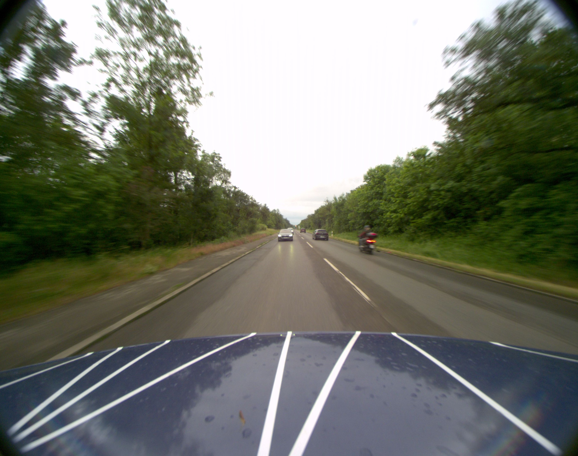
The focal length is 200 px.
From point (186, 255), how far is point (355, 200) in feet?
76.6

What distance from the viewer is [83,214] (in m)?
7.08

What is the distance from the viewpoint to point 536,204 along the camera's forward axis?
8308 millimetres

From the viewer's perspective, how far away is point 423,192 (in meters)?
14.1

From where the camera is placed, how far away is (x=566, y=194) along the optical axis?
320 inches

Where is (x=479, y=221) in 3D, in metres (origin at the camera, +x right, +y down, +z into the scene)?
(11.08, -0.52, 11.90)

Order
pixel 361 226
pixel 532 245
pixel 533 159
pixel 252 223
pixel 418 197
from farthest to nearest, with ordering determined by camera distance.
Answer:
pixel 252 223
pixel 361 226
pixel 418 197
pixel 533 159
pixel 532 245

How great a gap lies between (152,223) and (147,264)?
2.20 metres

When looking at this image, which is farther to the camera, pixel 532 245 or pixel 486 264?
pixel 486 264

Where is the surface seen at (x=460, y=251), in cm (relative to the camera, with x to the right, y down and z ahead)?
(862, 109, 1027)

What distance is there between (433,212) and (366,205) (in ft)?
36.3

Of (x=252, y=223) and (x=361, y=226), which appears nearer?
(x=361, y=226)

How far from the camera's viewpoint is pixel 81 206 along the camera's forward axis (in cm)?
622

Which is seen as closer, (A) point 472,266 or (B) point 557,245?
(B) point 557,245

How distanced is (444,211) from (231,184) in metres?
30.4

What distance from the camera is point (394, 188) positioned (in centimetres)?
1805

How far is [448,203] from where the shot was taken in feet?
42.8

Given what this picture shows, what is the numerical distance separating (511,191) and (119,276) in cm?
1603

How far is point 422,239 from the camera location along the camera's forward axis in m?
15.2

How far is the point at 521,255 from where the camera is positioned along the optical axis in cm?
798

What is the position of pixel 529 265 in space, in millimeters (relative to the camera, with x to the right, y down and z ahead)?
(9193, 1358, 7781)

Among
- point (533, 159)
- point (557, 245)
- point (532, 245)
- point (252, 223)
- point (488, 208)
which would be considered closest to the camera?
point (557, 245)

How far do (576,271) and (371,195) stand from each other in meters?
20.2
